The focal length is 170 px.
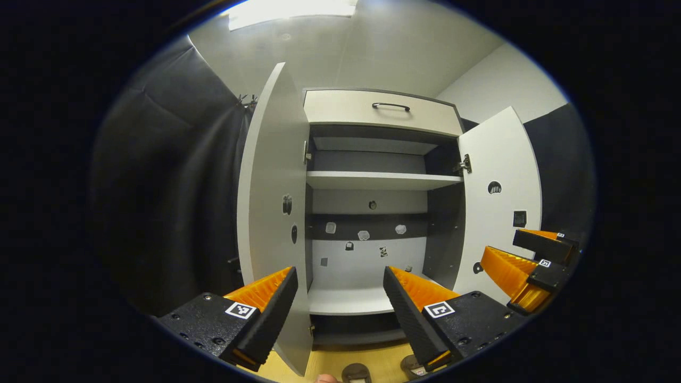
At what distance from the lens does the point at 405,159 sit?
0.718 meters

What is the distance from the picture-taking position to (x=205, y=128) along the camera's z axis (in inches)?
19.29

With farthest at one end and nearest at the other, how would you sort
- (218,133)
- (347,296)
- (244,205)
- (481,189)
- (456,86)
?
(456,86)
(218,133)
(347,296)
(481,189)
(244,205)

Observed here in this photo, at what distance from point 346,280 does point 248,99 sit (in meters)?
1.276

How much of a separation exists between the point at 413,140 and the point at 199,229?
86.9 cm

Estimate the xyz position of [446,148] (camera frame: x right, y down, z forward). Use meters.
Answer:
(0.396, -0.187, 0.526)

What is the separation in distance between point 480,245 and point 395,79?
1970 mm

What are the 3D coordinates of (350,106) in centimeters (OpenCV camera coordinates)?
(3.1, -29.0, 44.1)

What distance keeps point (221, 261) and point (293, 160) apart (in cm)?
64.4

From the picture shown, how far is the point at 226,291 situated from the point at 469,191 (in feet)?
3.450

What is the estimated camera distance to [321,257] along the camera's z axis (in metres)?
0.696

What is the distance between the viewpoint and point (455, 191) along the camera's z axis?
49.4 cm

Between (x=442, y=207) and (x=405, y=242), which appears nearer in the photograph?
(x=442, y=207)

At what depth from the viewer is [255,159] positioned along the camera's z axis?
16.5 cm

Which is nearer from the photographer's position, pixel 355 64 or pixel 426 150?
pixel 426 150

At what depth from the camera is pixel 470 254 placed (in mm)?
374

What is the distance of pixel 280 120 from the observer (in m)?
0.225

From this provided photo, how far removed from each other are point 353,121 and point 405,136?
0.612 feet

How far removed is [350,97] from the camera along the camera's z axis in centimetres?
44.7

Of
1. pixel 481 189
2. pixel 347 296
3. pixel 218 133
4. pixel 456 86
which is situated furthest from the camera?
pixel 456 86

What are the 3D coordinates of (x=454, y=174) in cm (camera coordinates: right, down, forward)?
(39.1, -7.1, 48.6)

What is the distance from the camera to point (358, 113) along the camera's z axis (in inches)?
17.18

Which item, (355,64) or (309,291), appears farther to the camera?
(355,64)
